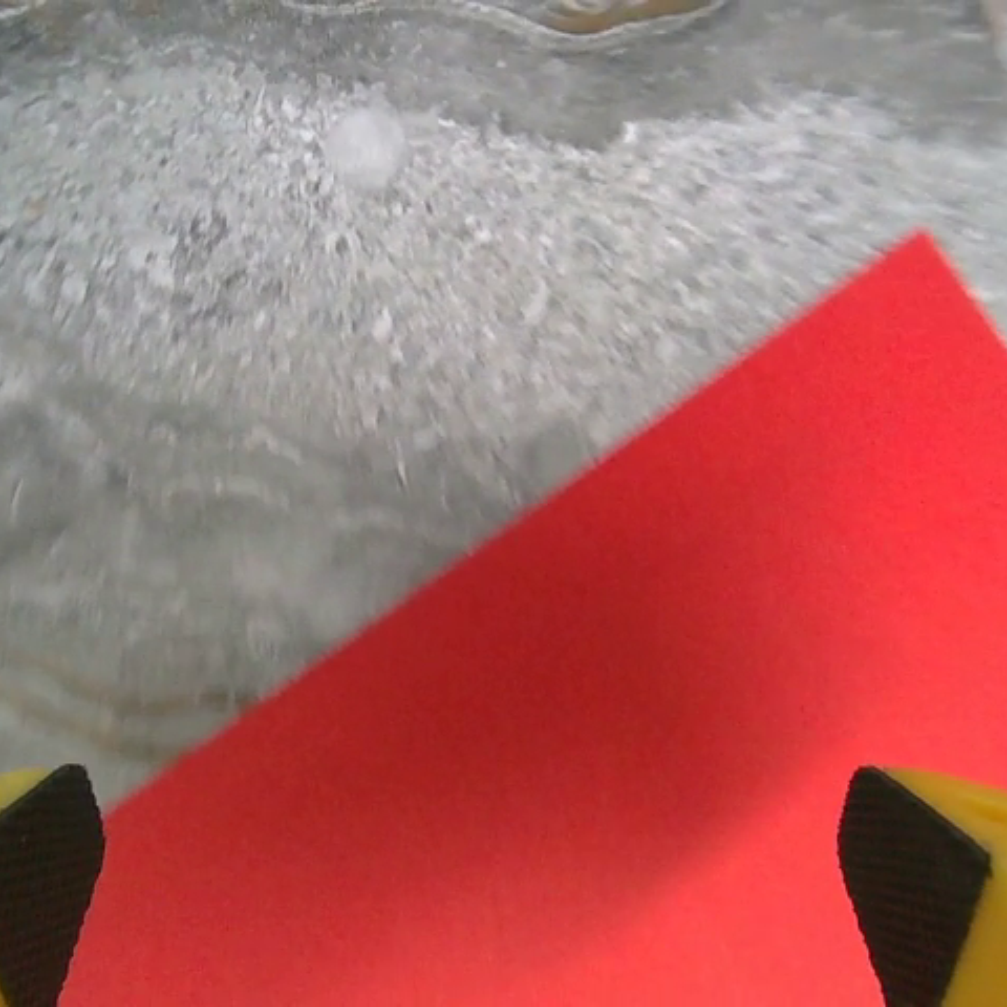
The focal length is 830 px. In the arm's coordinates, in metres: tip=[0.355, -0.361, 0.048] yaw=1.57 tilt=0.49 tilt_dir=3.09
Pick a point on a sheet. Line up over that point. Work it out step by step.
Sheet: at (657, 714)
Where the gripper would land: (464, 751)
Error right in the image ≈ 0.028 m
Error up in the image ≈ 0.005 m
Image right, in the arm's axes = (cos(yaw), sin(yaw)) = (cos(1.57), sin(1.57)) = (0.001, 1.000)
Image up, in the arm's axes = (-sin(yaw), cos(yaw)) = (-1.000, 0.001)
Move = error right × image right + error up × image up = 0.028 × (0.001, 1.000) + 0.005 × (-1.000, 0.001) = (-0.005, 0.028) m
Goal = tip + move = (0.355, -0.361) + (-0.005, 0.028) = (0.350, -0.333) m
Length of the move = √((-0.005)² + 0.028²) = 0.028 m
Lined up to begin with (within 0.02 m)? 0.028 ≥ 0.02, so no
